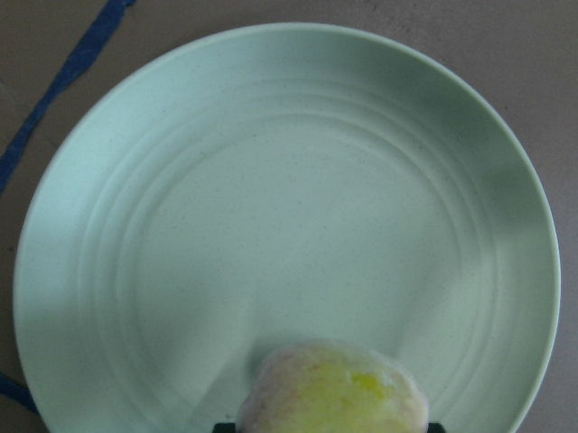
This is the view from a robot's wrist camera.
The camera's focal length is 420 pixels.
**Question:** How far is it from the surface at (456, 150) over to the surface at (442, 419)?
a. 2.3 inches
b. 5.0 inches
**Answer:** b.

**Question:** Can you tell how far the surface at (442, 419) is from the camera?
a. 7.8 inches
b. 4.5 inches
**Answer:** a.

**Question:** Which one is more in the foreground, the surface at (456, 150) or the surface at (534, 409)?
a. the surface at (456, 150)
b. the surface at (534, 409)
**Answer:** a.

**Question:** At what distance from the camera does the surface at (415, 190) appear?
a. 12.9 inches
b. 7.8 inches
c. 35.7 inches
d. 21.5 inches
**Answer:** b.

**Question:** Depth estimate for the surface at (527, 102), please.
a. 8.1 inches
b. 16.3 inches
**Answer:** a.

**Question:** Please report the distance between the lens and the surface at (201, 13).
a. 7.4 inches
b. 5.3 inches
**Answer:** a.

**Question:** Work out how far the surface at (214, 216) is from the camera's viewpoint.
a. 13.5 inches
b. 24.2 inches
c. 7.5 inches
d. 43.4 inches
**Answer:** c.

